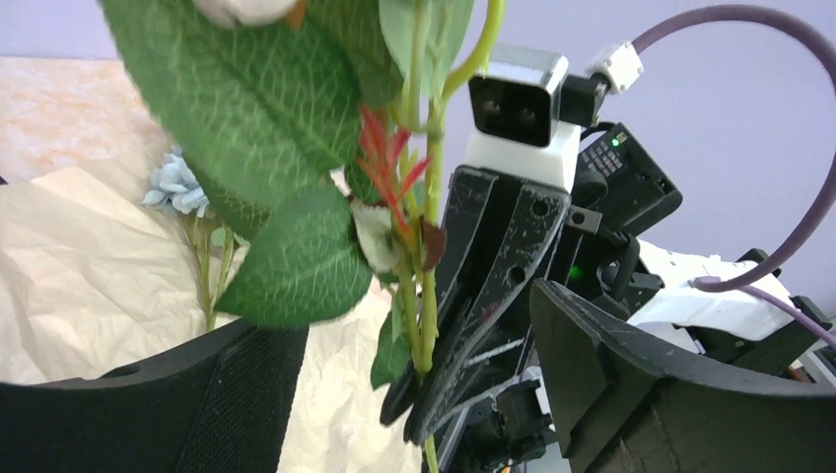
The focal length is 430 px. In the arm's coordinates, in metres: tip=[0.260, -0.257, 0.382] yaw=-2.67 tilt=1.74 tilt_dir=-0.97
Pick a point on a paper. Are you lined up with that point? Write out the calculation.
Paper: at (97, 266)
Spot straight below the gripper: (418, 297)
Gap right in the image ≈ -0.152 m
Gap up in the image ≈ 0.202 m
Image right, in the arm's axes = (cos(yaw), sin(yaw)) = (cos(-2.67), sin(-2.67)) = (-0.891, -0.454)
Image up, in the arm's axes = (-sin(yaw), cos(yaw)) = (0.454, -0.891)
Move = gap right × image right + gap up × image up = -0.152 × (-0.891, -0.454) + 0.202 × (0.454, -0.891) = (0.227, -0.111) m
Goal = tip + move = (0.260, -0.257) + (0.227, -0.111) = (0.487, -0.368) m
Distance to move = √(0.227² + (-0.111)²) = 0.253 m
Lined up (within 0.02 m)? 0.253 ≥ 0.02, so no
